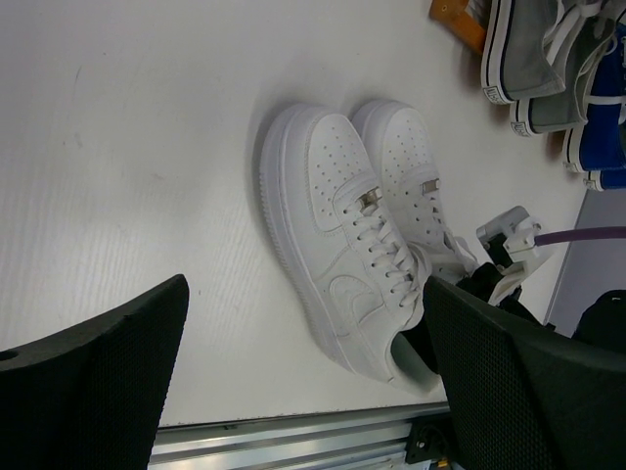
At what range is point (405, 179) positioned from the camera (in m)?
0.379

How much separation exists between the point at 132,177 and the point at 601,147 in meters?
0.599

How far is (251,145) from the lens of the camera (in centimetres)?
33.6

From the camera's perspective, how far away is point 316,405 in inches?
17.40

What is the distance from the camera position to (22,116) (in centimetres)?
24.8

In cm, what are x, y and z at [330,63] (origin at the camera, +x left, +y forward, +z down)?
(-1.5, 35.9, -16.3)

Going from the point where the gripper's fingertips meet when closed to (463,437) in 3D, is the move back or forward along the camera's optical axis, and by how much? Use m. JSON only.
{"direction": "back", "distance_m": 0.037}

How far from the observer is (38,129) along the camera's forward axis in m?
0.254

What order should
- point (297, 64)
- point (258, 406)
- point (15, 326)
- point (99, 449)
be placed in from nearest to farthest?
point (99, 449), point (15, 326), point (297, 64), point (258, 406)

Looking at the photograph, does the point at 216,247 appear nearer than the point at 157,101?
No

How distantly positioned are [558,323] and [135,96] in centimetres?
84.2

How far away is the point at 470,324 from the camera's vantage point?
105 millimetres

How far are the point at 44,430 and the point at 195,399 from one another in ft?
1.042

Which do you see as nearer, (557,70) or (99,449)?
(99,449)

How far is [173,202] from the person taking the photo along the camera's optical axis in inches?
12.22

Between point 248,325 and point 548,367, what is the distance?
32.4 centimetres

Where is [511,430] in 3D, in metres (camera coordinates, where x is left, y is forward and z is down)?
(-0.044, 0.086, 0.044)

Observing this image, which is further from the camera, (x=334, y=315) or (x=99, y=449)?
(x=334, y=315)

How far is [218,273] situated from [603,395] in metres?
0.314

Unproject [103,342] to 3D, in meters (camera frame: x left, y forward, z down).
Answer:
(0.048, 0.087, 0.024)

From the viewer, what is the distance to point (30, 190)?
258 mm

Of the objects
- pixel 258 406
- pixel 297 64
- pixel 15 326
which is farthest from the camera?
pixel 258 406

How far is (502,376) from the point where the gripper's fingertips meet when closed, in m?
0.078

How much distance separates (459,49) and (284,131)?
271mm

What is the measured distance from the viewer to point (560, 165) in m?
0.627

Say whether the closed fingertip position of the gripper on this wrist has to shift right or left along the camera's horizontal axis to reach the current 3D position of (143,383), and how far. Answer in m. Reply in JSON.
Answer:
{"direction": "left", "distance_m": 0.045}

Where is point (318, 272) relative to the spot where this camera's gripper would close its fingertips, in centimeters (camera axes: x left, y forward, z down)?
(-0.7, 18.4, 1.3)
